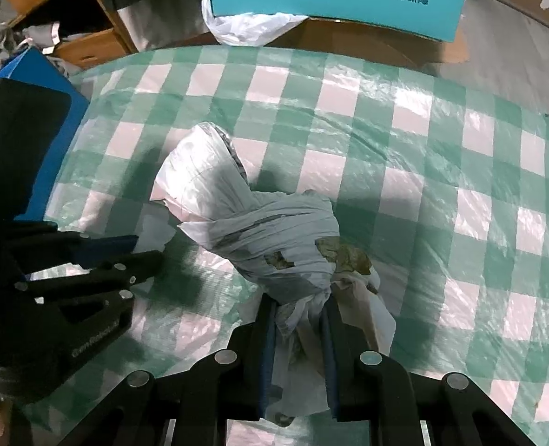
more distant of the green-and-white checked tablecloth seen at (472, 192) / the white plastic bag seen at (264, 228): The green-and-white checked tablecloth
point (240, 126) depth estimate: 22 centimetres
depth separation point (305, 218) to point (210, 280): 8 centimetres
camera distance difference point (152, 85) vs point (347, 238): 5 centimetres
